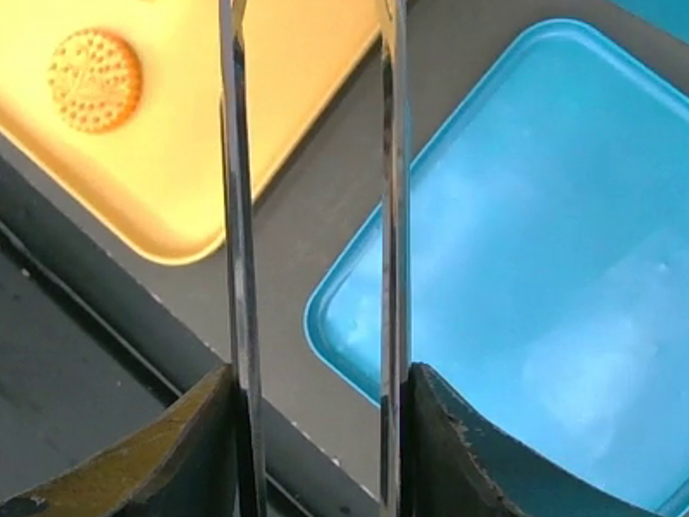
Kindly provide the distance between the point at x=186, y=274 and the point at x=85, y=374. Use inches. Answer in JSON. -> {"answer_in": 3.2}
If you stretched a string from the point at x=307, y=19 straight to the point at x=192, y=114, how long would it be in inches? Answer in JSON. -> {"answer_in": 2.8}
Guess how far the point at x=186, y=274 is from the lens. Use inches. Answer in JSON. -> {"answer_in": 13.4}
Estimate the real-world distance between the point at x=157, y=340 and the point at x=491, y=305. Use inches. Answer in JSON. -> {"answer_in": 7.0}
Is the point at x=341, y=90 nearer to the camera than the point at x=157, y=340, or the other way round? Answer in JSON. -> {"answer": "point at x=341, y=90"}
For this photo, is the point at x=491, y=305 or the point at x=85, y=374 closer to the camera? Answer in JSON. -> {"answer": "point at x=491, y=305"}
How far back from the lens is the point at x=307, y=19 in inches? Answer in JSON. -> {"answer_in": 12.3}
